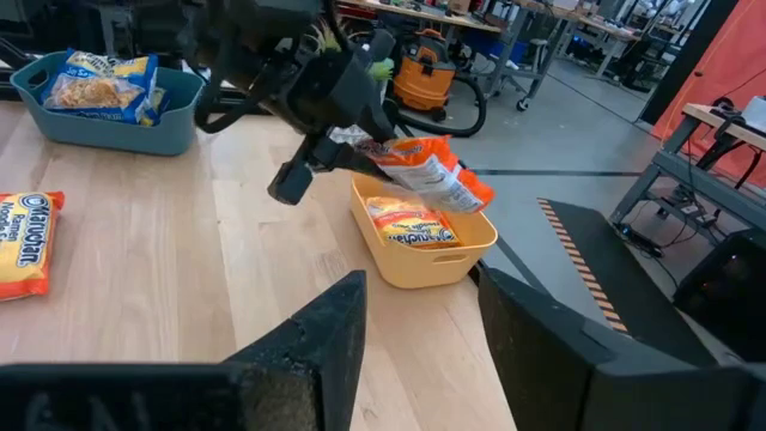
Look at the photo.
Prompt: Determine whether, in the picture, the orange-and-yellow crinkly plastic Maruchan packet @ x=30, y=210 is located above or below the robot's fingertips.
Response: Above.

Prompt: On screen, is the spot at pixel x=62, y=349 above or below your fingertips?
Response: Below.

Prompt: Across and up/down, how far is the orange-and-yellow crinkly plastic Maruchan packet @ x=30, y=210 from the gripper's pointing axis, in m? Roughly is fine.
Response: Left 0.36 metres / down 0.07 metres.

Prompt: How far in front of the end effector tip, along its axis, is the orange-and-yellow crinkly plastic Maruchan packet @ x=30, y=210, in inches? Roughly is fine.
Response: Approximately 10 inches.

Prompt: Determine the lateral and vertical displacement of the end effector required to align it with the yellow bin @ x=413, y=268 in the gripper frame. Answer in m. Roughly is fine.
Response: Right 0.02 metres / down 0.15 metres.

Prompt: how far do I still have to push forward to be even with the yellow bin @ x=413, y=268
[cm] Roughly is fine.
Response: Approximately 29 centimetres.

